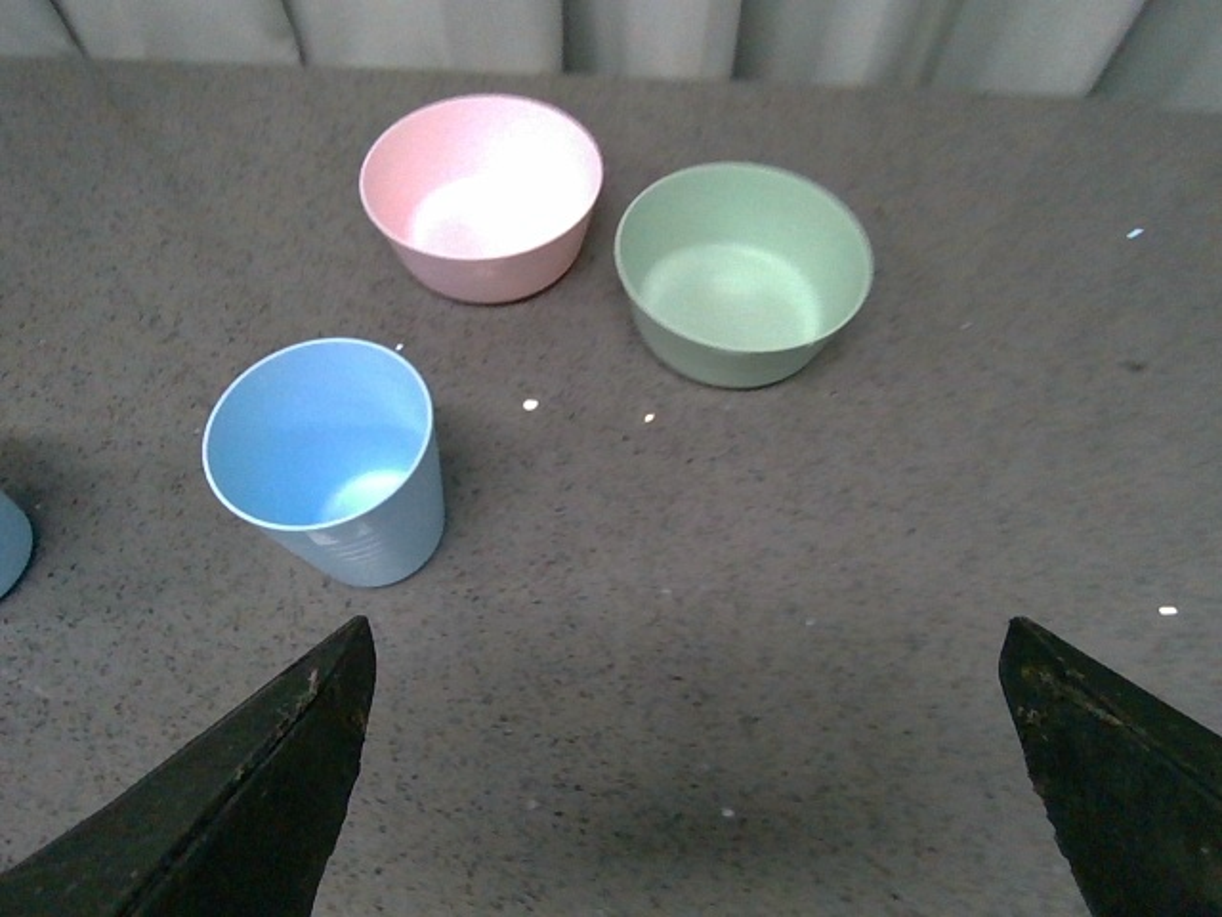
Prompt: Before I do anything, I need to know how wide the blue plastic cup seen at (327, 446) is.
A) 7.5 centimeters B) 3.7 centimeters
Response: A

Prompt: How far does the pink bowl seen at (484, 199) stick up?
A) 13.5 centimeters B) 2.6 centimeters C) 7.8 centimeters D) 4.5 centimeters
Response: D

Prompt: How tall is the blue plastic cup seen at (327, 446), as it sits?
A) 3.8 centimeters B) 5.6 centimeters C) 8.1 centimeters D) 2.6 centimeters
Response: C

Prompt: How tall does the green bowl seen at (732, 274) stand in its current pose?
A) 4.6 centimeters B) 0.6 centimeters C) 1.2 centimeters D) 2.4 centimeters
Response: A

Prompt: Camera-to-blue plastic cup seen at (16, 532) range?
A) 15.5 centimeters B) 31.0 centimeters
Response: B

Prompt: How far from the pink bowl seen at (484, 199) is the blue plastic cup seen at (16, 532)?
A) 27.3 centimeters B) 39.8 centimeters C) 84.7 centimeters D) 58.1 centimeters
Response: A

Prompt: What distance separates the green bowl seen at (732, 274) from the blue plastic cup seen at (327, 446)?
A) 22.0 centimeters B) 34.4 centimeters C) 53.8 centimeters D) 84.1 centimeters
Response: A

